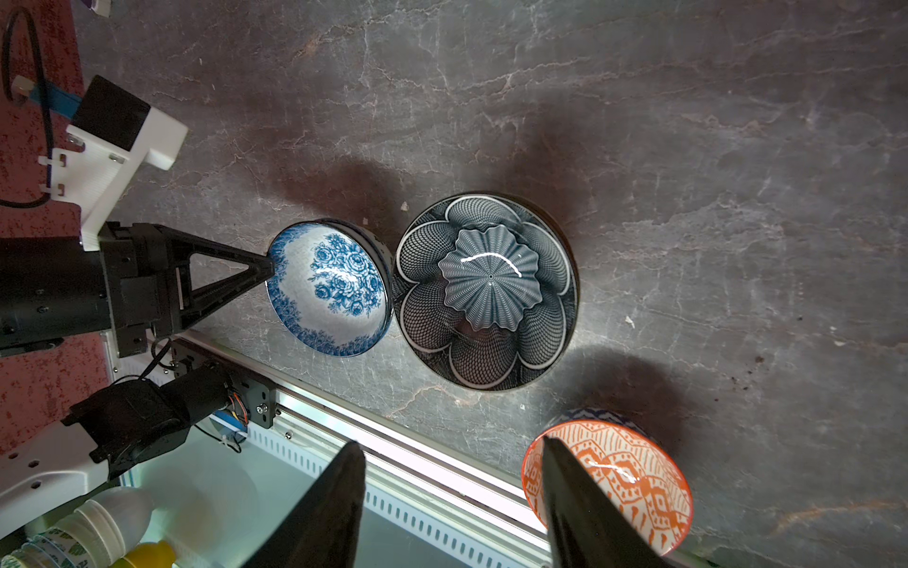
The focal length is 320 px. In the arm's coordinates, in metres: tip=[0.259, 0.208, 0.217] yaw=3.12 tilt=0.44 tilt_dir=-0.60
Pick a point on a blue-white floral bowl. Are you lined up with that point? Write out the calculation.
Blue-white floral bowl: pixel (326, 288)
Spot straight below the gripper: (523, 312)
Offset right in the picture ≈ -0.183 m
Offset up in the picture ≈ -0.005 m (as if seen from straight overhead; perspective puts the point's pixel above the landing spot)
Picture right, in the arm's axes = (cos(yaw), sin(yaw)) = (cos(3.12), sin(3.12)) = (-1.000, 0.022)
Picture up, in the arm's axes = (-sin(yaw), cos(yaw)) = (-0.022, -1.000)
Move = offset right × picture right + offset up × picture up = -0.183 × (-1.000, 0.022) + (-0.005) × (-0.022, -1.000) = (0.183, 0.001) m
New position = tip + move = (0.259, 0.208) + (0.183, 0.001) = (0.442, 0.209) m
Distance to move = √(0.183² + 0.001²) = 0.183 m
Lined up (within 0.02 m)? 0.183 ≥ 0.02, so no
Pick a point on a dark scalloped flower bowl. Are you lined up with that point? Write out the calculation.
Dark scalloped flower bowl: pixel (484, 289)
Spot straight below the gripper: (523, 312)
Offset right in the picture ≈ -0.029 m
Offset up in the picture ≈ 0.011 m
Picture right, in the arm's axes = (cos(yaw), sin(yaw)) = (cos(3.12), sin(3.12)) = (-1.000, 0.022)
Picture up, in the arm's axes = (-sin(yaw), cos(yaw)) = (-0.022, -1.000)
Move = offset right × picture right + offset up × picture up = -0.029 × (-1.000, 0.022) + 0.011 × (-0.022, -1.000) = (0.029, -0.012) m
New position = tip + move = (0.259, 0.208) + (0.029, -0.012) = (0.288, 0.196) m
Distance to move = √(0.029² + (-0.012)²) = 0.031 m
Lined up (within 0.02 m)? 0.031 ≥ 0.02, so no
